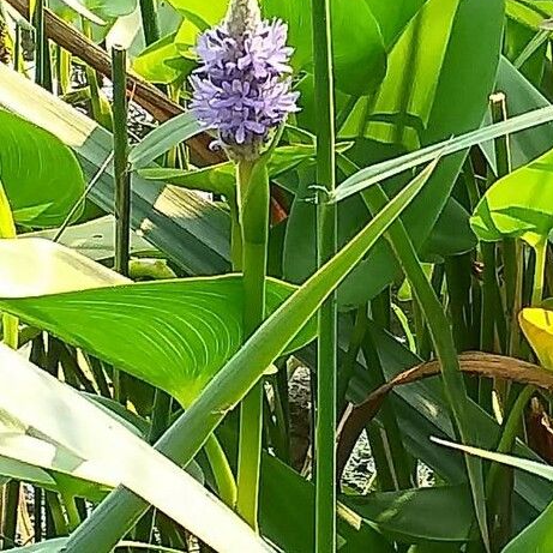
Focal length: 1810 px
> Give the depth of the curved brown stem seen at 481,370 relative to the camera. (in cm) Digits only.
99.1
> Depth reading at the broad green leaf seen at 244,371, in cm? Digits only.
64.2
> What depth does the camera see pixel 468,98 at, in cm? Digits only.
100.8
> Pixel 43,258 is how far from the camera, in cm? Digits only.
78.2
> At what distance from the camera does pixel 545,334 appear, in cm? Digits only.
95.7
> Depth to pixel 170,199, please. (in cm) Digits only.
112.1
